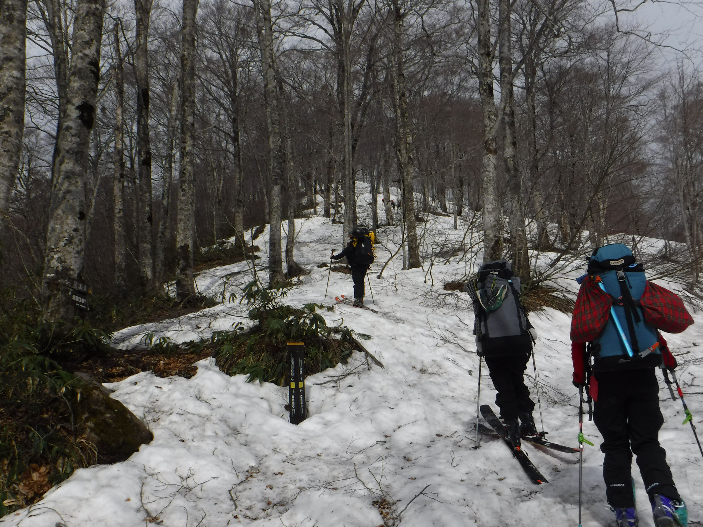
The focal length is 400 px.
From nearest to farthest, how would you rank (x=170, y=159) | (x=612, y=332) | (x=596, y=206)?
1. (x=612, y=332)
2. (x=596, y=206)
3. (x=170, y=159)

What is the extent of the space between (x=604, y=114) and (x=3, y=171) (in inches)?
791

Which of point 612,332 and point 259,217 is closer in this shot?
point 612,332

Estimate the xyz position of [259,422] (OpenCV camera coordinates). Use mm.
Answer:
(-1035, 1787, 4449)

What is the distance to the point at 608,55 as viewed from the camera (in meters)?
16.1

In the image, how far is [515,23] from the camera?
13.9 metres

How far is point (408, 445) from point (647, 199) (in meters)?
10.7

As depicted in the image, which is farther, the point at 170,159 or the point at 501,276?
the point at 170,159

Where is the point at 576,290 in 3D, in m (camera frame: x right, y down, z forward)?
(5.40, 0.64, 9.52)

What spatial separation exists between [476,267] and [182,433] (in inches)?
369

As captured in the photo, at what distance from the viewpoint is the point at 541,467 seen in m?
3.48

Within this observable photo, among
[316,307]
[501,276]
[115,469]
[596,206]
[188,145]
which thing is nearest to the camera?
[115,469]

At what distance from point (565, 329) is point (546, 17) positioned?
5918 mm

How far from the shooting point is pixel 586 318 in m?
2.70

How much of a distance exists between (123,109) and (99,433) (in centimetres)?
1258

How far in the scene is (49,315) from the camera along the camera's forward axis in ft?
15.2

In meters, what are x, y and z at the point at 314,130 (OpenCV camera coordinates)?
(-1.85, -6.75, 20.09)

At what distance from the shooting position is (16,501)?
2861 millimetres

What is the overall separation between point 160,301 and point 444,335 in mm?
6468

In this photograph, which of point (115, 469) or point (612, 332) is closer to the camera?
point (612, 332)

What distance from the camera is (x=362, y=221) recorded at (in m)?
26.2

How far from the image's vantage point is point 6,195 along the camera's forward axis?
4500 millimetres

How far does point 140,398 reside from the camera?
4410 millimetres
